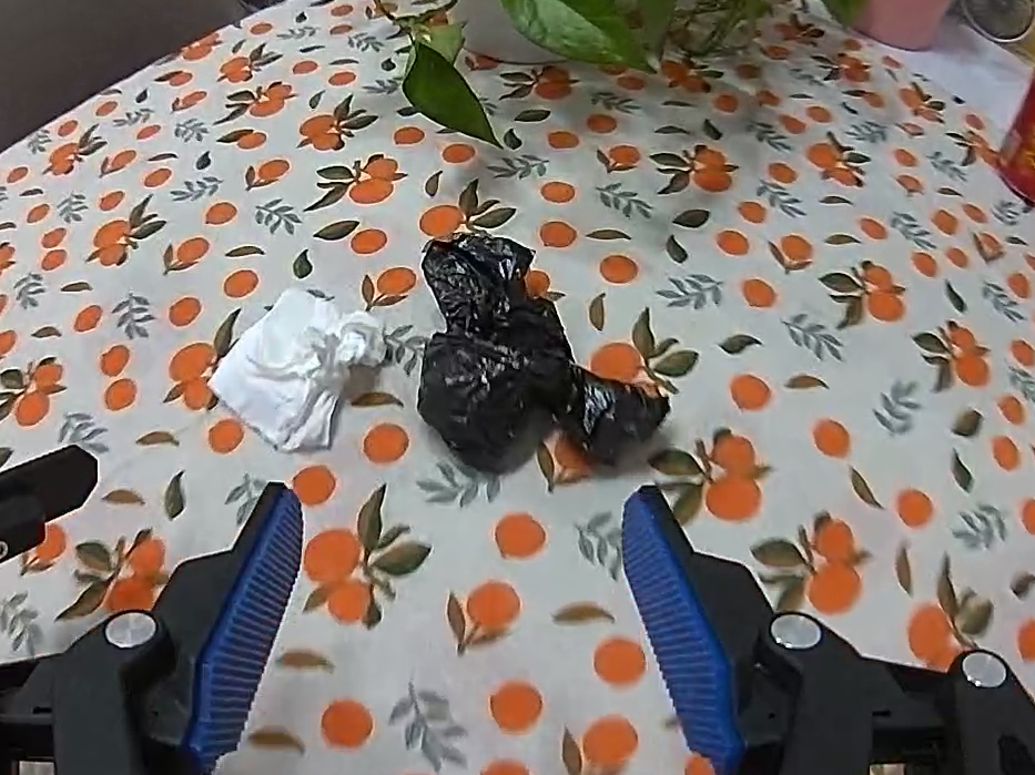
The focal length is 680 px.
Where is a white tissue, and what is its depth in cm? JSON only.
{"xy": [285, 373], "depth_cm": 31.6}
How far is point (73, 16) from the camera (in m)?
0.646
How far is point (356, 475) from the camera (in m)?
0.300
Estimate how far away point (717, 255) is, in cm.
36.7
